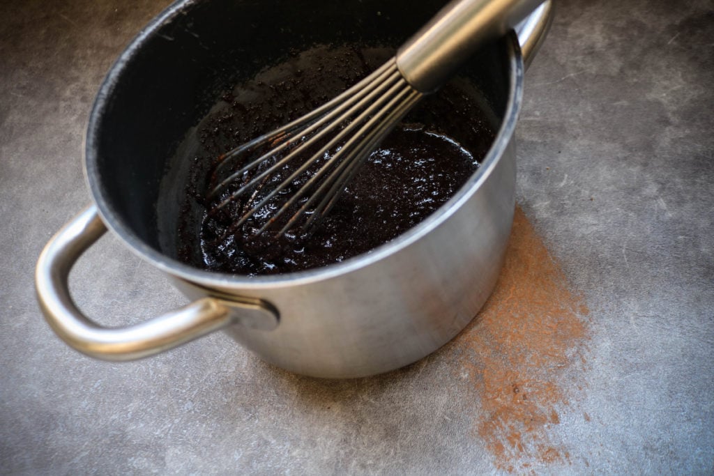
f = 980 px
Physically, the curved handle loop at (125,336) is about 8.7 cm in length.
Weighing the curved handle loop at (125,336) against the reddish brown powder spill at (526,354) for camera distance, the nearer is the curved handle loop.
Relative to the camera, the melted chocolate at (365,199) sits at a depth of 45.3 cm.
